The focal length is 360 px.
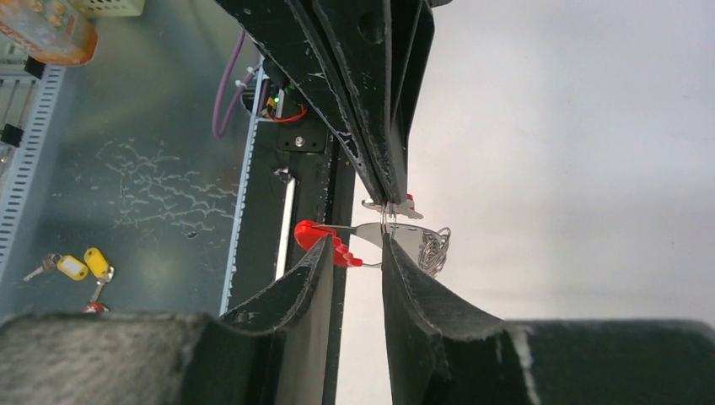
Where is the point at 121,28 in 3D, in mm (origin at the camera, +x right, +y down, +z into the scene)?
(-402, -293, 605)

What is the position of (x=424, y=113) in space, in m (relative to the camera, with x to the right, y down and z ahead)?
(0.093, -0.129, 0.527)

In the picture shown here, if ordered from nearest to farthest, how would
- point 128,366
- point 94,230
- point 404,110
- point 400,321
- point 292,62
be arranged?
point 128,366
point 400,321
point 292,62
point 404,110
point 94,230

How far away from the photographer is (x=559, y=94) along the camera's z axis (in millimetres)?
515

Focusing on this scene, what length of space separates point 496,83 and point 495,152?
10.8cm

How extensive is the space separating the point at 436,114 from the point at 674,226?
1.111 feet

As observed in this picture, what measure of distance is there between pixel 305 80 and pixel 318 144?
15.92 inches

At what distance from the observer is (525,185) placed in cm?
48.9

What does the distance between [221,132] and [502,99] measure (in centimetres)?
41.4

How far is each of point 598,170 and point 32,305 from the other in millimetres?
799

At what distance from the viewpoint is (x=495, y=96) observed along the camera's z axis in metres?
0.523

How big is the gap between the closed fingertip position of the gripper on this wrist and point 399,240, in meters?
0.027

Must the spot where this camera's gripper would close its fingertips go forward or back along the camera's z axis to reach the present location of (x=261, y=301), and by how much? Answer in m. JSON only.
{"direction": "back", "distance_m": 0.067}

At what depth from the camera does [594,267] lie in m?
0.457

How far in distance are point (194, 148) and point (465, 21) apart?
0.456 meters

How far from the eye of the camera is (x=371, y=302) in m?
0.471

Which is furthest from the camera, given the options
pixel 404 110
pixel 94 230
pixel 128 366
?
pixel 94 230

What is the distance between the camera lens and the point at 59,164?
0.553 metres

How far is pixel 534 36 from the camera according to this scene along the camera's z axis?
541 mm

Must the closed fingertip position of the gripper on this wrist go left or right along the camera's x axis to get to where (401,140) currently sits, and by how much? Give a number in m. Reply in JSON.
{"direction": "right", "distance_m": 0.019}

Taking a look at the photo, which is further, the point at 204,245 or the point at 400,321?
the point at 204,245

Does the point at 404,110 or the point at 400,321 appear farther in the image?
the point at 404,110

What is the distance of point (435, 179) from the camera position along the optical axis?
502 mm

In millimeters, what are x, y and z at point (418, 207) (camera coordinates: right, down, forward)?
(79, 6, 495)

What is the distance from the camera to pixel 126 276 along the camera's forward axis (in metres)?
0.500

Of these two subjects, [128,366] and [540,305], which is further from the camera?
[540,305]

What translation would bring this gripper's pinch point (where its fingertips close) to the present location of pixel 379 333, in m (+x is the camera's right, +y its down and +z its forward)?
(0.026, 0.149, 0.311)
